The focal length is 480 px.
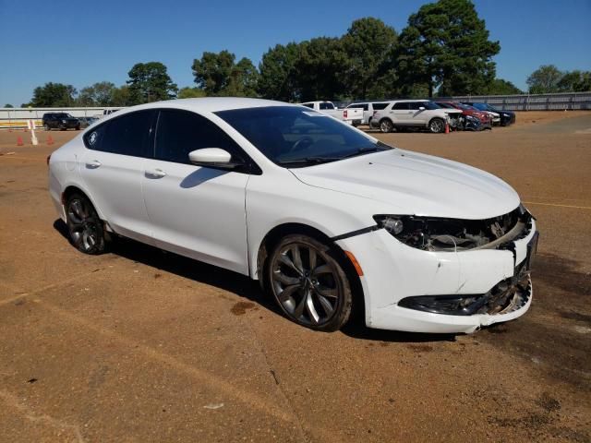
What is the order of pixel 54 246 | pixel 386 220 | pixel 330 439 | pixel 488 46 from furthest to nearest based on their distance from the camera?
pixel 488 46 → pixel 54 246 → pixel 386 220 → pixel 330 439

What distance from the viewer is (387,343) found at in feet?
10.6

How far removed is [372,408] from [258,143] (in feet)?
6.78

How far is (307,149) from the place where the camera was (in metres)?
3.87

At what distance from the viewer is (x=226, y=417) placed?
2.52m

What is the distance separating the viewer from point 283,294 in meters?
3.51

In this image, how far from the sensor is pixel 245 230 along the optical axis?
3.58 m

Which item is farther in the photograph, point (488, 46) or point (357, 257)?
point (488, 46)

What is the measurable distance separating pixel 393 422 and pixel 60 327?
2505 mm

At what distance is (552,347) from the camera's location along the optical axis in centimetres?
311

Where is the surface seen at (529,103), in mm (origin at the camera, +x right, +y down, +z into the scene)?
(22963, -11550, 47438)

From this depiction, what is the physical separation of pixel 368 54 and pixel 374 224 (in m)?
70.4

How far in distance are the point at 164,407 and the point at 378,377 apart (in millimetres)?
1217

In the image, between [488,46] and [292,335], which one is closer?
[292,335]

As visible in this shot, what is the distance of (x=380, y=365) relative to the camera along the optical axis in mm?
2959

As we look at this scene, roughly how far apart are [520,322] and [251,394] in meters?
2.02

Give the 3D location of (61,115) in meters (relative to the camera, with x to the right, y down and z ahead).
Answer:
(-20.39, -9.21, 42.12)

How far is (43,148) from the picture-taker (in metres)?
20.5

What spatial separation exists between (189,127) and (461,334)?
2.68 metres

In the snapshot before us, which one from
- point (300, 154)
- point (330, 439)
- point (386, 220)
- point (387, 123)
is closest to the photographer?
point (330, 439)

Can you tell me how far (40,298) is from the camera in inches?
162

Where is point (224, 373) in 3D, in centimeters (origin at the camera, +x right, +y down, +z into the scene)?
(-43, 92, 292)

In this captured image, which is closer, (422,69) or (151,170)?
(151,170)
